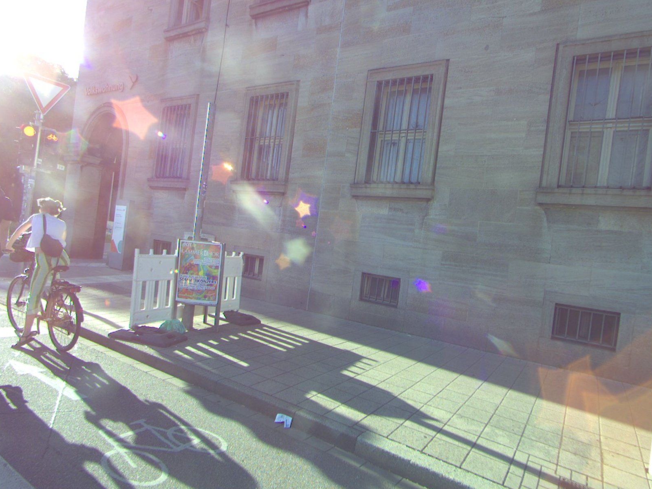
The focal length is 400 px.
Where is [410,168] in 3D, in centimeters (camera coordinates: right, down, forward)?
(154, -131, 725)

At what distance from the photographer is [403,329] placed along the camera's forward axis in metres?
7.16

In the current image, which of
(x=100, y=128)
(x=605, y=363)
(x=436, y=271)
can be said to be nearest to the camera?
(x=605, y=363)

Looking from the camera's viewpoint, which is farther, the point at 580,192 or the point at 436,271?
the point at 436,271

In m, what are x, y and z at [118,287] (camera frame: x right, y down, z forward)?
(-4.69, 0.95, 9.33)

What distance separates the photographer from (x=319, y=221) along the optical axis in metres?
8.41

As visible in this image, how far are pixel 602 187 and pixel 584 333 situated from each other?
209 centimetres

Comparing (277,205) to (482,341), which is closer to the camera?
(482,341)

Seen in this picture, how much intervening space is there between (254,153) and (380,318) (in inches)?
196

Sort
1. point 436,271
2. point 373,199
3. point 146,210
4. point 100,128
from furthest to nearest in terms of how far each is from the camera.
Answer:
1. point 100,128
2. point 146,210
3. point 373,199
4. point 436,271

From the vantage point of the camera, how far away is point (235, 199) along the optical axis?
32.3ft

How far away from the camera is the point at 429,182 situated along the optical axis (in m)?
7.07

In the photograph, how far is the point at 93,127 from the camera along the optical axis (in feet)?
45.7

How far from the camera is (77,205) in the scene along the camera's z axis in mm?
14067

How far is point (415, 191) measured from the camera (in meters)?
7.16

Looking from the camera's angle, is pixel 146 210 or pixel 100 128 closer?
pixel 146 210

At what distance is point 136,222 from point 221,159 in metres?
3.72

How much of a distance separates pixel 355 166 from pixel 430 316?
125 inches

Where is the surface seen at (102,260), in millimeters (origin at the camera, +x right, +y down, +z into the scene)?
(-7878, 561, 14550)

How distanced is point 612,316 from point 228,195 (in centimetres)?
809

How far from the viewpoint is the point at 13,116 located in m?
36.1

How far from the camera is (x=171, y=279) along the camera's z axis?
5.83 metres

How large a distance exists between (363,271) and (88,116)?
1166 cm
